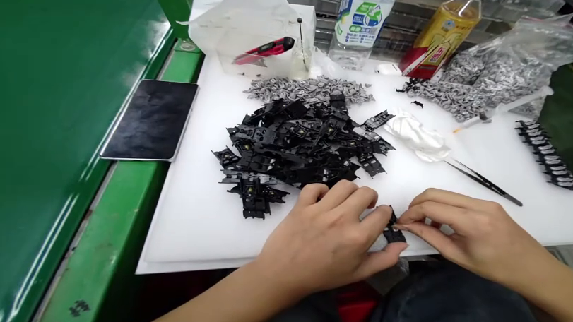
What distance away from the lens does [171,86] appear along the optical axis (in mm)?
360

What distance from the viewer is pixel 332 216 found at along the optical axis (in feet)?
0.63

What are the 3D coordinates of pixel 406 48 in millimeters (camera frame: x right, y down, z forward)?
(232, -291, 413)

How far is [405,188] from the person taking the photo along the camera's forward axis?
27.2 centimetres

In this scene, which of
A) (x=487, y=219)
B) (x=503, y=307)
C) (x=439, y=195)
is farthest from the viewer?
(x=503, y=307)

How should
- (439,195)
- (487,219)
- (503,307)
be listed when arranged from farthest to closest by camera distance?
(503,307) > (439,195) > (487,219)

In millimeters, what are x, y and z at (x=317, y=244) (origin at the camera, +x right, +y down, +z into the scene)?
(27, 94, 185)

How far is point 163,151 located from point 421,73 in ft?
1.47

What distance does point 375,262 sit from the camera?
0.20 meters

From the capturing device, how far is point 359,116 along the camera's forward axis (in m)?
0.33

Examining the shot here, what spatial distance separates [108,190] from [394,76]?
1.538ft

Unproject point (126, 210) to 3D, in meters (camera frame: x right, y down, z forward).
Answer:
(-0.162, 0.069, 0.268)

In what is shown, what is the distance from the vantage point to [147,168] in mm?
298

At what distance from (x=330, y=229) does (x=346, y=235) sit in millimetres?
15

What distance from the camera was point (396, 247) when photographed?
209mm

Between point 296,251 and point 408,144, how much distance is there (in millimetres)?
242

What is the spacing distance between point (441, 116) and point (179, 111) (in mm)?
395

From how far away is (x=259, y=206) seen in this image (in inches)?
9.37

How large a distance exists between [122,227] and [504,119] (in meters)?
0.58

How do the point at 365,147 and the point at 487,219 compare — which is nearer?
the point at 487,219

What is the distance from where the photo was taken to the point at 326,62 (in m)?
0.38
